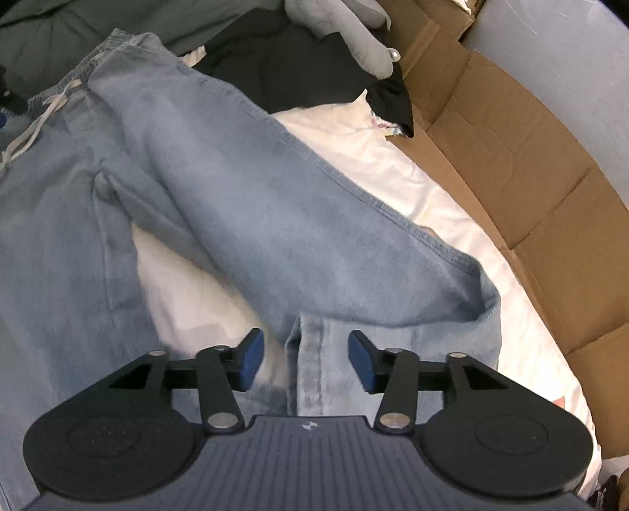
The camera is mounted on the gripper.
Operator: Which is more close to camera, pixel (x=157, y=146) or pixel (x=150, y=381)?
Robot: Pixel (x=150, y=381).
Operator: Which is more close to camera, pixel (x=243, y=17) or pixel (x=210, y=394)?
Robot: Pixel (x=210, y=394).
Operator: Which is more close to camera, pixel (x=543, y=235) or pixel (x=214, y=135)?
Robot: Pixel (x=214, y=135).
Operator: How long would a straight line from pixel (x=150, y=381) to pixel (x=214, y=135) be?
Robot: Around 30.9 cm.
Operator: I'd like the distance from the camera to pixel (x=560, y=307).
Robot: Around 33.3 cm.
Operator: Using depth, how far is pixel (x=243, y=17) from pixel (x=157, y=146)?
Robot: Around 31.9 cm.
